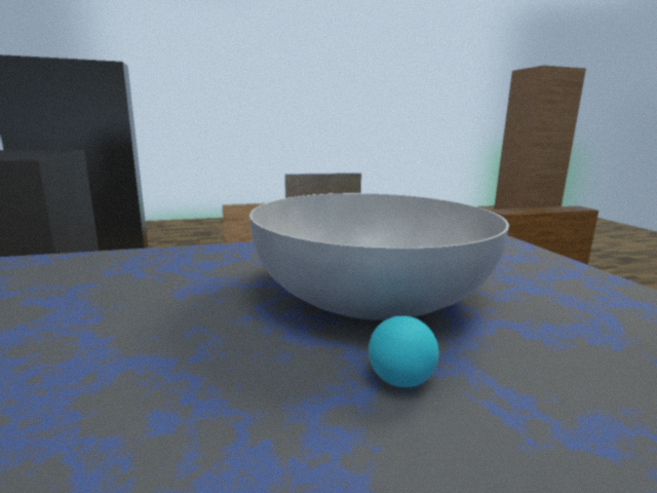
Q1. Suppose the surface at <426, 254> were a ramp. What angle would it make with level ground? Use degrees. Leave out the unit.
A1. 89

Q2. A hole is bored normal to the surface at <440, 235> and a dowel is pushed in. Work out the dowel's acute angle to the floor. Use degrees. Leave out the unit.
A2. 26

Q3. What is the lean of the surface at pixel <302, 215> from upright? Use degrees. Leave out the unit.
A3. 10

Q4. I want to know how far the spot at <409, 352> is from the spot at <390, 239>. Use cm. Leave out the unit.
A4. 23

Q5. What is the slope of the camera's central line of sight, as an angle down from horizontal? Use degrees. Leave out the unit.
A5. 16

